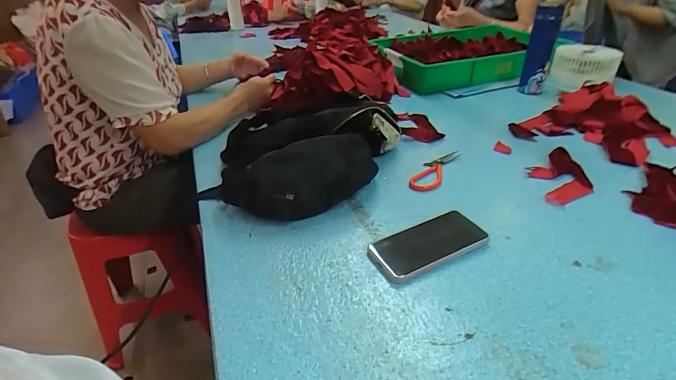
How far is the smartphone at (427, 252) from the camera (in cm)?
53.2
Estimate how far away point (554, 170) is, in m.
0.651
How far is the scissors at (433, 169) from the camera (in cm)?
70.5
